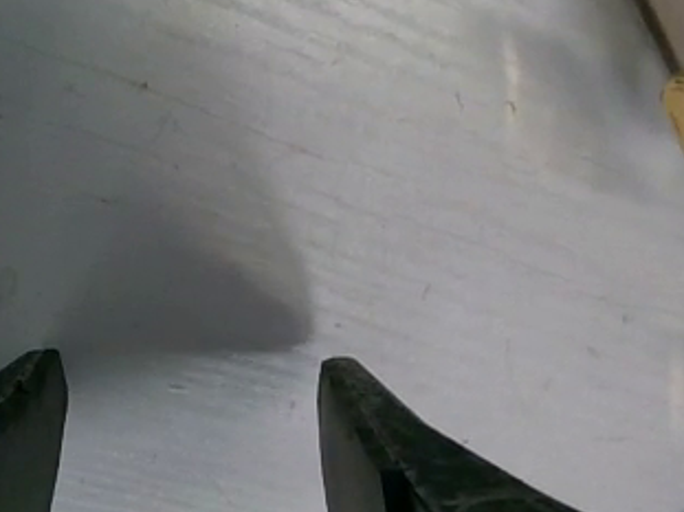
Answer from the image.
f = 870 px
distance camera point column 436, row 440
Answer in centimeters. 10.4 centimeters
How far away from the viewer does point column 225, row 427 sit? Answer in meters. 0.163 meters
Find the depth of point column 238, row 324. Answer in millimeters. 155 millimeters
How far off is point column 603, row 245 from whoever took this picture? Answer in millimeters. 173 millimeters
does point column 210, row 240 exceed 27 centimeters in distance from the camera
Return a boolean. false
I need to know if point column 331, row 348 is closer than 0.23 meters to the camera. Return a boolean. true
